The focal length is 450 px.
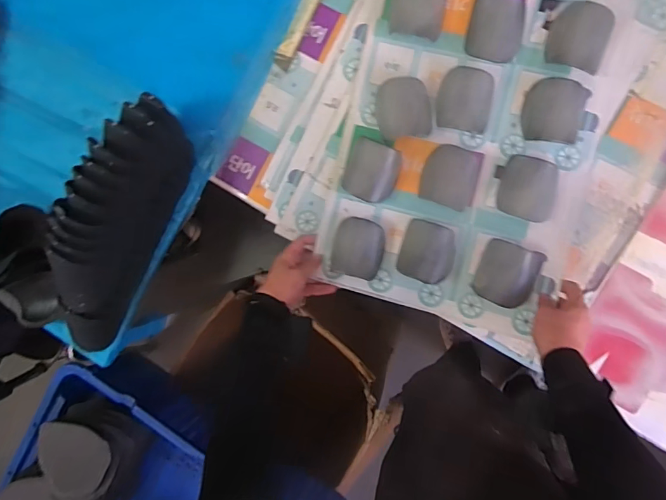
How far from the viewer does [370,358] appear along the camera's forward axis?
114.5 centimetres

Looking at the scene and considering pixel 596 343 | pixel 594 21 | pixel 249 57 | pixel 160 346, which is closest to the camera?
pixel 594 21

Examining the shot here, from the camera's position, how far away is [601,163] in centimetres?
65.7

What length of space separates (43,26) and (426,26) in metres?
0.71

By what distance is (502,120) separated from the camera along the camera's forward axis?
68.3cm

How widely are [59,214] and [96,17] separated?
15.56 inches

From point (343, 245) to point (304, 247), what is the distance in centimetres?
7.4

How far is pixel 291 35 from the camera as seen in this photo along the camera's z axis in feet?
2.50

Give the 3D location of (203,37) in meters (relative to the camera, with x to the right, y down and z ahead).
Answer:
(-0.223, -0.374, 0.796)

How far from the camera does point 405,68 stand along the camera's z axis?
71.8cm

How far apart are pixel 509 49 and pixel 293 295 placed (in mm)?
506

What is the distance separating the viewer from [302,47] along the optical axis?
2.499 ft

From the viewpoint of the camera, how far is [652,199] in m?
0.64

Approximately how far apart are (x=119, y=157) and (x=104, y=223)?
98mm

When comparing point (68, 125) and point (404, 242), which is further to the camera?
point (68, 125)

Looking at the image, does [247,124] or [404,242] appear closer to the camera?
[404,242]

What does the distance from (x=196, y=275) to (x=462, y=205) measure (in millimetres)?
1327

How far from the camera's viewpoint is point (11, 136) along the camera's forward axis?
96.9 centimetres

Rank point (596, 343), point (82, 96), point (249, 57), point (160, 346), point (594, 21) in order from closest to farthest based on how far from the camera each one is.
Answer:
point (594, 21)
point (596, 343)
point (249, 57)
point (82, 96)
point (160, 346)

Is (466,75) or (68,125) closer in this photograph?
(466,75)

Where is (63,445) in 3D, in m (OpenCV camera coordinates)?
(-0.516, 0.376, 0.937)

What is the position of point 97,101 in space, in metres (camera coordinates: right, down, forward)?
(-0.436, -0.280, 0.873)

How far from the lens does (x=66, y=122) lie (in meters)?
0.91
